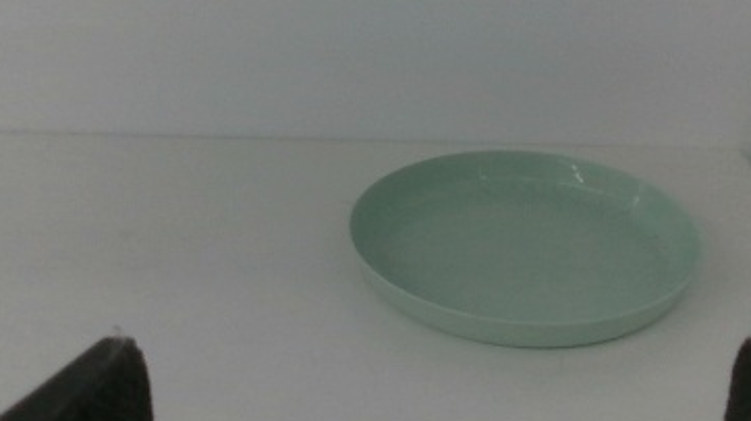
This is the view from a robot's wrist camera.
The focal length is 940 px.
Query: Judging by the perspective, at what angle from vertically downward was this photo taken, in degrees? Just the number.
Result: 62
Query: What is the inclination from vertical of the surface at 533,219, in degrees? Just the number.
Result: 89
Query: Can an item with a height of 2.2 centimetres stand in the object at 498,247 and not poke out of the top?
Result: no
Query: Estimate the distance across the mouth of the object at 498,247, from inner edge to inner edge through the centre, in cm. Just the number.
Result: 17.5
